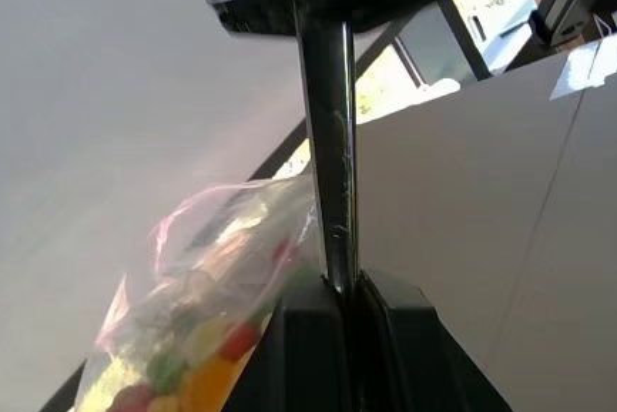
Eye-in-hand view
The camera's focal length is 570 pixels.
Tip to tip, the spoon measures about 4.0 cm.
The camera sees the spoon at a depth of 8.3 cm.
